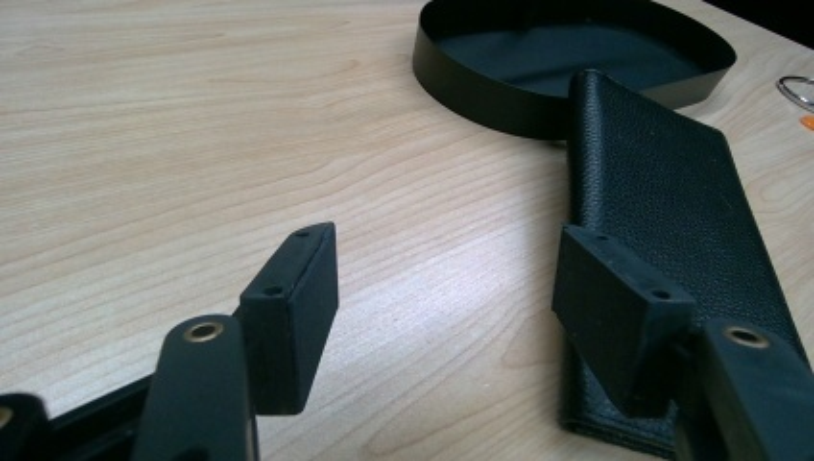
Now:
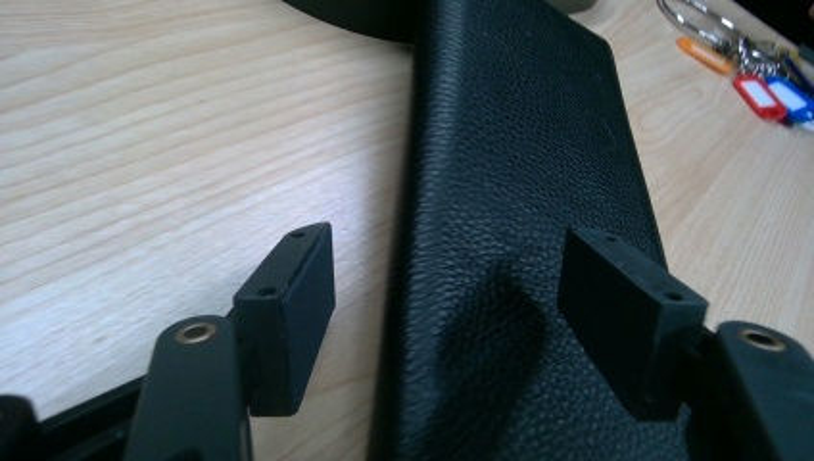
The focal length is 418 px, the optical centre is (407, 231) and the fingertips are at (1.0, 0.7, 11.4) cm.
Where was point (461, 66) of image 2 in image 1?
[604, 159]
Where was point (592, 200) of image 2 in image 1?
[713, 252]
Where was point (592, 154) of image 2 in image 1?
[711, 219]
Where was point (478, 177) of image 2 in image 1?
[623, 233]
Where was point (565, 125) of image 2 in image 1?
[687, 198]
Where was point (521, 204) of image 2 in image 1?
[655, 252]
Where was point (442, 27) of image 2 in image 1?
[589, 134]
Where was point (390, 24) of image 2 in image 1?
[541, 128]
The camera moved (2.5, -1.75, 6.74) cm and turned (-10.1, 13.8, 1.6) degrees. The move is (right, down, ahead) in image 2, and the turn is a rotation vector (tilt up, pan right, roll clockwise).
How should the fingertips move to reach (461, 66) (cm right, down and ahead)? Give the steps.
Same point in image 1: (604, 159)
Lens distortion: small
Without the rotation = (604, 159) rotated by (10.1, -13.8, -1.6) degrees = (494, 85)
Disparity in x = 494 - 461 = 33 px
Pixels from centre = 494 - 407 = 87 px
Depth = (focal length * move right - pixels from centre * move ahead) / disparity = (418 * 2.5 - 87 * 6.74) / 33 = (1045 - 586.38) / 33 = 458.62 / 33 = 13.9 cm
Right of the camera = (x - centre x) * depth / focal length = (461 - 407) * 13.9 / 418 = 1.8 cm
Down from the camera = (y - centre y) * depth / focal length = (66 - 231) * 13.9 / 418 = -5.5 cm
From the fingertips = (right, down, depth) - fingertips = (1.8, -5.5, 13.9) - (1.0, 0.7, 11.4) = (0.8, -6.2, 2.5) cm
Would the fingertips close on that exact spot? no
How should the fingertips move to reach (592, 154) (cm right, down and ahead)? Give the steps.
Same point in image 1: (711, 219)
Lens distortion: small, but the shift is too small to rely on once the turn is undone
Depth by eye ≈ 16.2 cm
Right of the camera = (x - centre x) * depth / focal length = (592 - 407) * 16.2 / 418 = 7.2 cm
Down from the camera = (y - centre y) * depth / focal length = (154 - 231) * 16.2 / 418 = -3.0 cm
From the fingertips = (right, down, depth) - fingertips = (7.2, -3.0, 16.2) - (1.0, 0.7, 11.4) = (6.2, -3.7, 4.8) cm
Would the fingertips close on that exact spot? no
